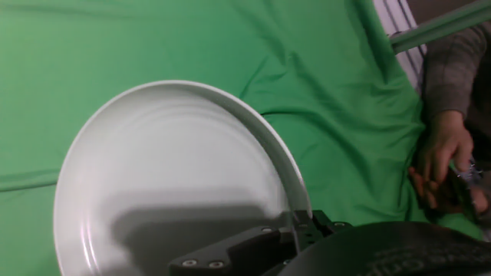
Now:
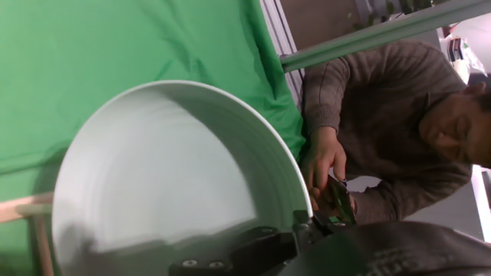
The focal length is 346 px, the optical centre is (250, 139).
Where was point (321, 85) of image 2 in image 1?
[445, 63]
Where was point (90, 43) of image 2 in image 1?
[194, 51]
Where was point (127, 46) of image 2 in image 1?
[226, 49]
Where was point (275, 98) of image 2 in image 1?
[386, 82]
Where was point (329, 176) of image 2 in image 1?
[449, 168]
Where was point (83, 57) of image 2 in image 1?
[188, 64]
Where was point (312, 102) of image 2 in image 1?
[434, 83]
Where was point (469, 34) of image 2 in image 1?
out of view
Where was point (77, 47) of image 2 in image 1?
[183, 56]
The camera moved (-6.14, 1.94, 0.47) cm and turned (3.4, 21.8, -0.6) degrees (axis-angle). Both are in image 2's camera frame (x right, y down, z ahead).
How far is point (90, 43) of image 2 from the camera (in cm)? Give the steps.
Match in image 1: (194, 51)
Lens distortion: small
Without the rotation = (194, 51) rotated by (-3.4, -21.8, 0.6) degrees = (45, 60)
Parallax in x = 45 - 90 = -45 px
Pixels from centre = 45 - 250 = -205 px
Depth = (focal length * move right - pixels from centre * move ahead) / parallax = (346 * (-6.14) - (-205) * 0.47) / (-45) = (-2124.44 - (-96.35)) / (-45) = -2028.09 / (-45) = 45.1 cm
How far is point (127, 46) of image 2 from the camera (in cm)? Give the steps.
Match in image 1: (226, 49)
Lens distortion: small
Without the rotation = (226, 49) rotated by (-3.4, -21.8, 0.6) degrees = (85, 62)
Parallax in x = 85 - 127 = -42 px
Pixels from centre = 85 - 250 = -165 px
Depth = (focal length * move right - pixels from centre * move ahead) / parallax = (346 * (-6.14) - (-165) * 0.47) / (-42) = (-2124.44 - (-77.55)) / (-42) = -2046.89 / (-42) = 48.7 cm
